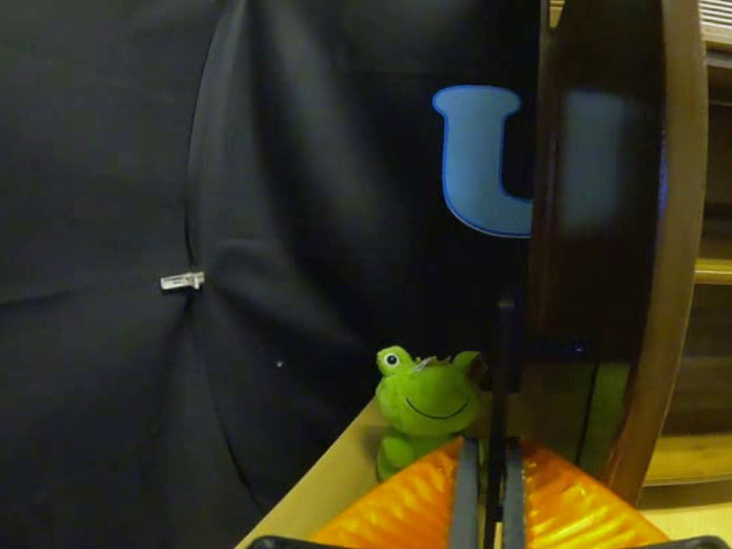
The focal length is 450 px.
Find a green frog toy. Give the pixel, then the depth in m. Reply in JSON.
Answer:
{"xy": [424, 401], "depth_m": 0.524}

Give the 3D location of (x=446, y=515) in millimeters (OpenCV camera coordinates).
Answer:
(15, 67, 92)

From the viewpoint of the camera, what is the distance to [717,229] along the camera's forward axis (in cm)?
51.2

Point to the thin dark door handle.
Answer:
[504, 383]

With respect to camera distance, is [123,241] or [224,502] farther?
[224,502]

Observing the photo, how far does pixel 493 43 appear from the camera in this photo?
2.253 feet

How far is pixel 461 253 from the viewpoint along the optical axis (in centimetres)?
82.2

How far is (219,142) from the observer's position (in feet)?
2.807

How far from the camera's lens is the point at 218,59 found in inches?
31.52

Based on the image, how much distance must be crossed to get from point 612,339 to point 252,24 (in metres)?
0.989

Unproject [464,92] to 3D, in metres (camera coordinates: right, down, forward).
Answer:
(0.165, -0.376, 0.725)

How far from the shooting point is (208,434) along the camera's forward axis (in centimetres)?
96.2

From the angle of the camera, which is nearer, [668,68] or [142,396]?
[668,68]

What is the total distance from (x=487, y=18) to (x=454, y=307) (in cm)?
65.0

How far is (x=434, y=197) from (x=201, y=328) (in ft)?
1.964

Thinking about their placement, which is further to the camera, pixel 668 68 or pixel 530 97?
pixel 530 97

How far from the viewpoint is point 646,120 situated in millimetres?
83

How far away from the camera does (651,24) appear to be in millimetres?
71

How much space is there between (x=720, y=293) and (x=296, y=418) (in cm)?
98.3
